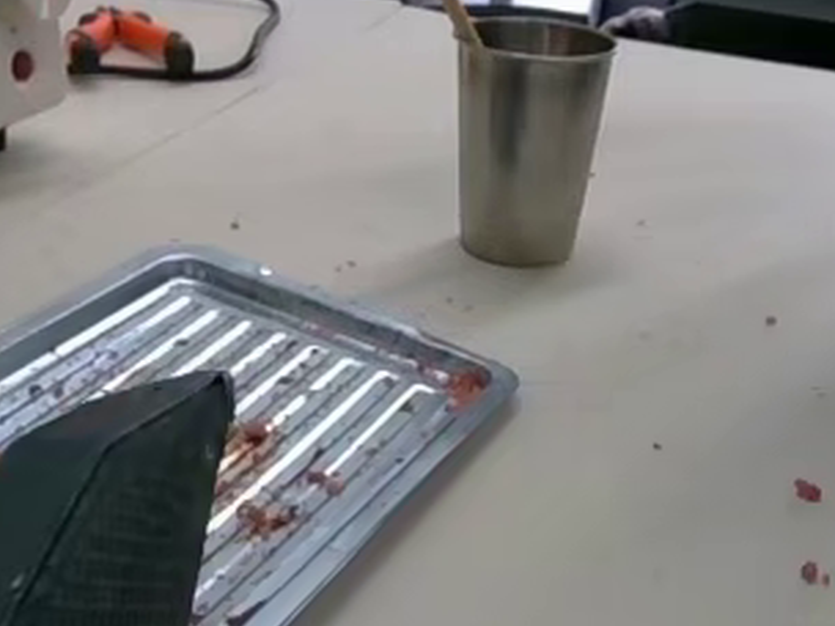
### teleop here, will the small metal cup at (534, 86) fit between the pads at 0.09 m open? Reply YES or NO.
YES.

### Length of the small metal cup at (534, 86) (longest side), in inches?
3.9 in.

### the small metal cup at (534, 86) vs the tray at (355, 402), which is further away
The small metal cup.

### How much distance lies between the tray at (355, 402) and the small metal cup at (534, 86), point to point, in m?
0.147 m.

